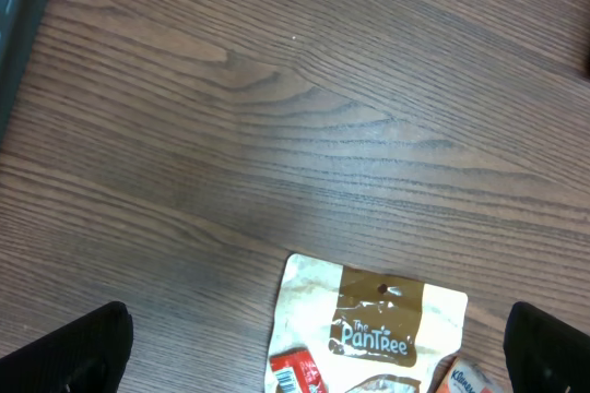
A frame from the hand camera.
- What is the depth gap between the gripper fingertips and the barcode at pixel 285,377, along the approach direction only in cm?
- 10.7 cm
- What would it take, sideways and vertically, for the arm to point at the barcode at pixel 285,377 in cm?
- 2.0 cm to the left, 16.5 cm down
